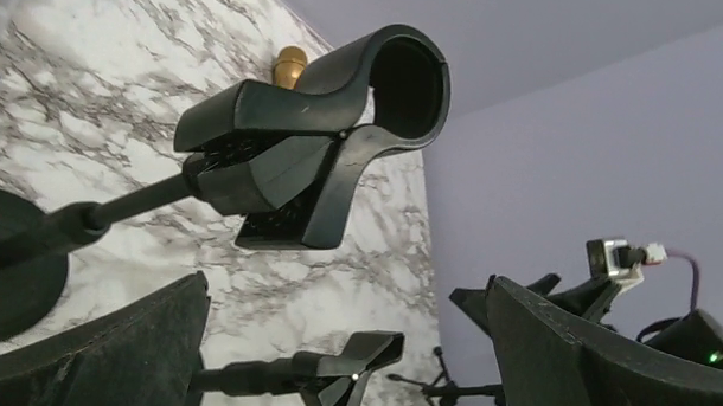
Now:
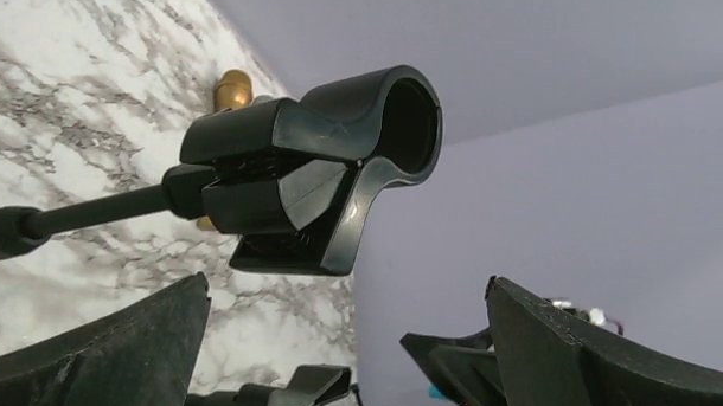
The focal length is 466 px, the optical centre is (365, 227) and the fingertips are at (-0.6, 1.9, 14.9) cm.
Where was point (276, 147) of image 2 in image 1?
[242, 129]
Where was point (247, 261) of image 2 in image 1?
[251, 239]
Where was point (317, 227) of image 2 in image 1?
[301, 203]
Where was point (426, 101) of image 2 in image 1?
[428, 58]
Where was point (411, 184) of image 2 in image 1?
[415, 147]
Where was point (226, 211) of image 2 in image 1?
[219, 195]
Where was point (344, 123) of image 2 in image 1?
[321, 95]
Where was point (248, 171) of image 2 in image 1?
[227, 154]
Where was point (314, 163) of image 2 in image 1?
[291, 140]
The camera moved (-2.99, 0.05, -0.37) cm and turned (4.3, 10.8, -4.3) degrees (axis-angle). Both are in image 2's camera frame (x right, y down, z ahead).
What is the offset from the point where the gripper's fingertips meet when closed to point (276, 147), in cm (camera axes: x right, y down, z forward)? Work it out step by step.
In image 1: (242, 129)
Lens distortion: small
Without the rotation = (242, 129) rotated by (-4.3, -10.8, 4.3) degrees = (152, 147)
Shift in x = 152 − 276 = -124 px
Pixels from centre = 152 − 365 = -213 px
Depth = (focal length × move right − pixels from centre × move ahead) ÷ shift = (466 × (-2.99) − (-213) × (-0.37)) ÷ (-124) = (-1393.34 − 78.81) ÷ (-124) = -1472.15 ÷ (-124) = 11.9 cm
Right of the camera = (x − centre x) × depth ÷ focal length = (276 − 365) × 11.9 ÷ 466 = -2.3 cm
Down from the camera = (y − centre y) × depth ÷ focal length = (147 − 227) × 11.9 ÷ 466 = -2.0 cm
From the fingertips = (right, down, depth) − fingertips = (-2.3, -2.0, 11.9) − (-0.6, 1.9, 14.9) = (-1.7, -3.9, -3.0) cm
Between the fingers? no
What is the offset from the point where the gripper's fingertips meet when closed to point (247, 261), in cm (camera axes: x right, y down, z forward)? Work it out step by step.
In image 1: (251, 239)
Lens distortion: small
Without the rotation = (251, 239) rotated by (-4.3, -10.8, 4.3) degrees = (149, 264)
Shift in x = 149 − 247 = -98 px
Pixels from centre = 149 − 365 = -216 px
Depth = (focal length × move right − pixels from centre × move ahead) ÷ shift = (466 × (-2.99) − (-216) × (-0.37)) ÷ (-98) = (-1393.34 − 79.92) ÷ (-98) = -1473.26 ÷ (-98) = 15.0 cm
Right of the camera = (x − centre x) × depth ÷ focal length = (247 − 365) × 15.0 ÷ 466 = -3.8 cm
Down from the camera = (y − centre y) × depth ÷ focal length = (261 − 227) × 15.0 ÷ 466 = 1.1 cm
From the fingertips = (right, down, depth) − fingertips = (-3.8, 1.1, 15.0) − (-0.6, 1.9, 14.9) = (-3.2, -0.8, 0.1) cm
Between the fingers? maybe
